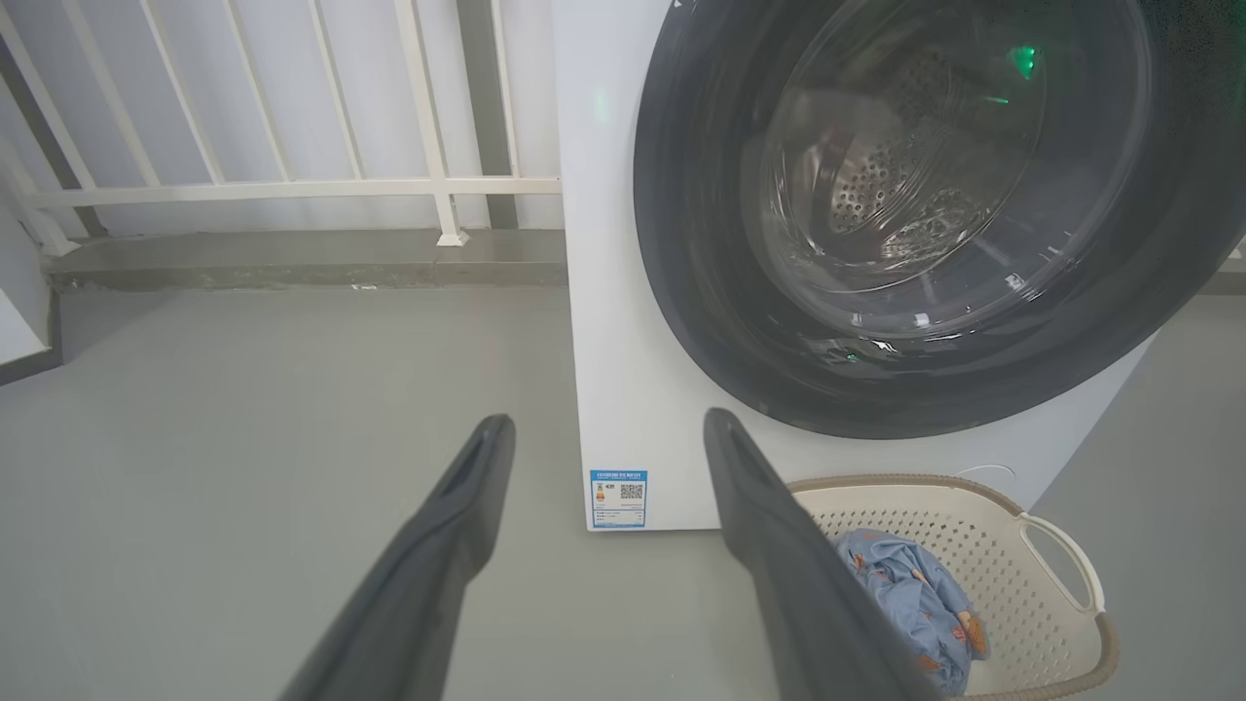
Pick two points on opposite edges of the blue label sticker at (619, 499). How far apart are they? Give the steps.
Real size: about 6.3 cm
Endpoints: (590, 499), (646, 499)
Size in the image = 646 - 590 = 56 px
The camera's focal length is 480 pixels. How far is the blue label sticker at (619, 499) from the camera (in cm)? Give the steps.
Distance from the camera = focal length * real size / size in the image = 480 * 6.3 / 56 = 54.0 cm
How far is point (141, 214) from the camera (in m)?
1.093
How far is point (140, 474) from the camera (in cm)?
64.9
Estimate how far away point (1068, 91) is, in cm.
35.4
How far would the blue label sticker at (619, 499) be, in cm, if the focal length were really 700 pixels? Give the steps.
Distance from the camera = focal length * real size / size in the image = 700 * 6.3 / 56 = 78.8 cm
